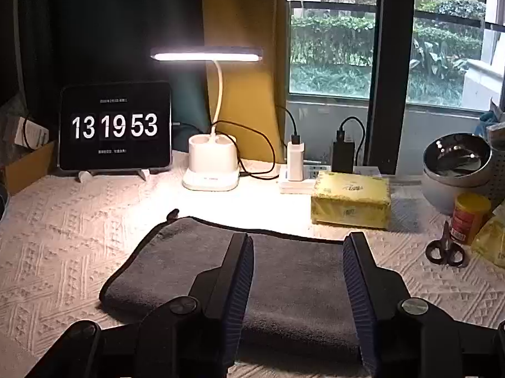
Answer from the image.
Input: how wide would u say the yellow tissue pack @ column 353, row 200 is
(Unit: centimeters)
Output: About 11.8 cm across.
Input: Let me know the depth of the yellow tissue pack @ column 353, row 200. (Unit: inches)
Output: Maybe 19.6 in.
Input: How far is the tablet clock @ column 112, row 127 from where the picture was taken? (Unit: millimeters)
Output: Close to 620 mm.
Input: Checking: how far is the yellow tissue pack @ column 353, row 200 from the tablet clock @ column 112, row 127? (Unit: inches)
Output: roughly 19.2 in
